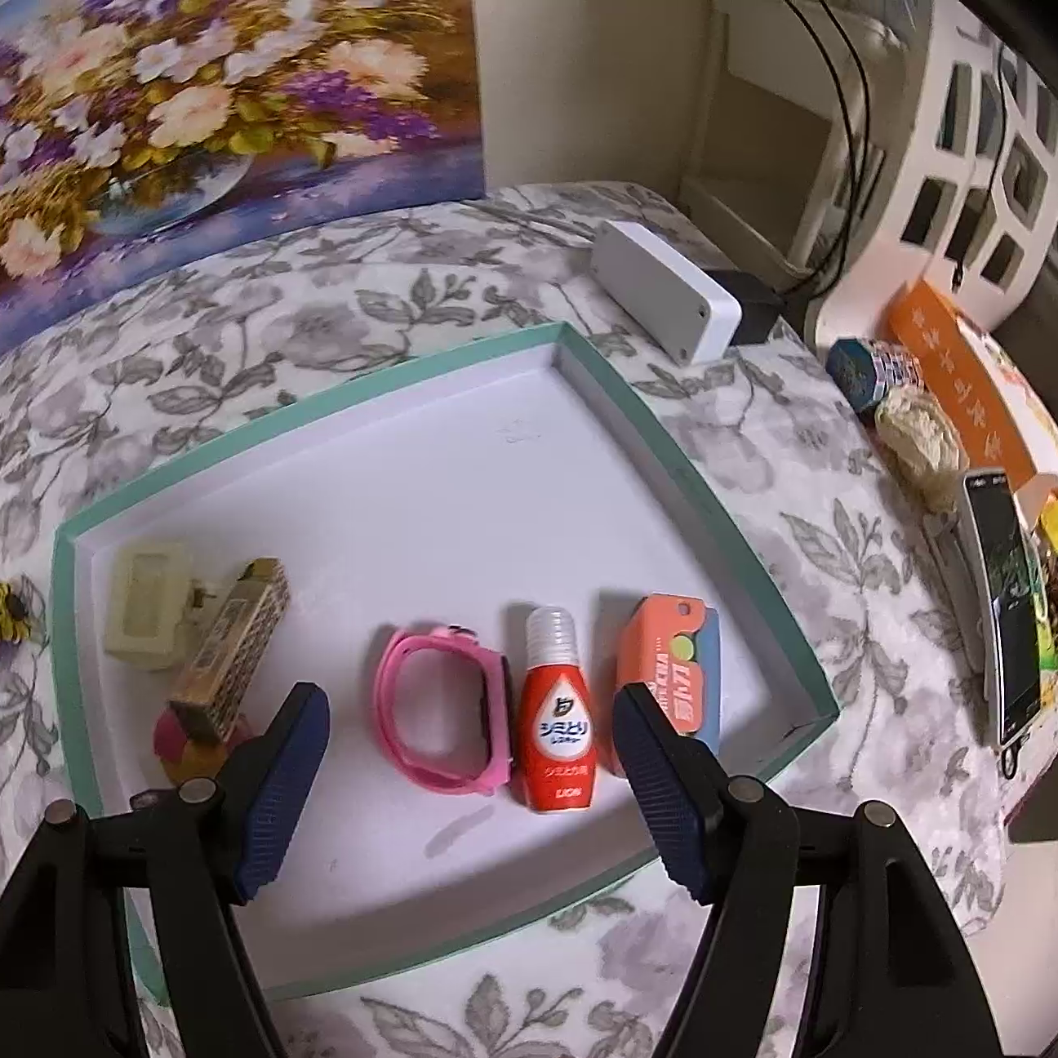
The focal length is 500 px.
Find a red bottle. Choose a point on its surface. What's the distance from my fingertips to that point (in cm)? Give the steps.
Where the fingertips would meet: pixel (470, 699), depth ≈ 12.9 cm
Red bottle: pixel (557, 742), depth ≈ 15.9 cm
Ahead = object depth − fingertip depth = 15.9 − 12.9 = 3.0 cm
Right of the fingertips ≈ 2.9 cm
Down from the fingertips ≈ 2.4 cm
Straight-line distance = √(ahead² + right² + down²) = √(3.0² + 2.9² + 2.4²) = 4.8 cm
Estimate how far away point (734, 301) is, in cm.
22.8
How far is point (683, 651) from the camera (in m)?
0.171
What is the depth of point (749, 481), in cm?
22.9
